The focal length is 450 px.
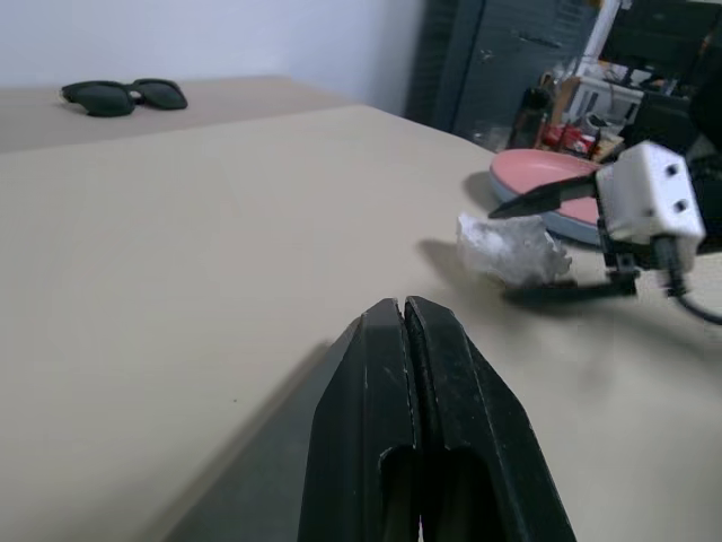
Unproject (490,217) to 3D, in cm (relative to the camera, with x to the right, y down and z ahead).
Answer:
(10.0, -4.4, 34.6)

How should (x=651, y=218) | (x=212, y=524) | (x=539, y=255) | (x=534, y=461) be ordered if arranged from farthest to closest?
1. (x=539, y=255)
2. (x=651, y=218)
3. (x=212, y=524)
4. (x=534, y=461)

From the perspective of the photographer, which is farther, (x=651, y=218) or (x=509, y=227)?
(x=509, y=227)

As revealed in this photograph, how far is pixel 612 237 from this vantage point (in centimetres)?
25.7

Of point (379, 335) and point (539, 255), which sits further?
point (539, 255)

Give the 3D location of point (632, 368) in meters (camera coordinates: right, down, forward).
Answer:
(0.169, 0.059, 0.276)

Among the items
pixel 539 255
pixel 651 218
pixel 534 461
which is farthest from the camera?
pixel 539 255

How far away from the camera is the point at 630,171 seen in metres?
0.24

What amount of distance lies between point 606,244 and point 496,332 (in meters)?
0.09

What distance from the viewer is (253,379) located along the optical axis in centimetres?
21.6

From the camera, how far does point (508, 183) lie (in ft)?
1.47

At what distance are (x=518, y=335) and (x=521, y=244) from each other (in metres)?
0.07

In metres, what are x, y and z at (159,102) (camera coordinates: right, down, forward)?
(-0.247, -0.211, 0.542)

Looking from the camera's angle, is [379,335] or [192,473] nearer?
[379,335]

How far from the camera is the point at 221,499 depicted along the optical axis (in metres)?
0.17

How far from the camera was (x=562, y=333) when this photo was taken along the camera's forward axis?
0.29 m

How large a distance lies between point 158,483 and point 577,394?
214 millimetres

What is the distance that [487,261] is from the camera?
0.31m

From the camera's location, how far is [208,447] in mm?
182

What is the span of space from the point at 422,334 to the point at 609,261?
248 millimetres

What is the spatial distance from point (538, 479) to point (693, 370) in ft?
0.99

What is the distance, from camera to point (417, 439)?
2.38 inches

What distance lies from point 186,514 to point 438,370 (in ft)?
0.45
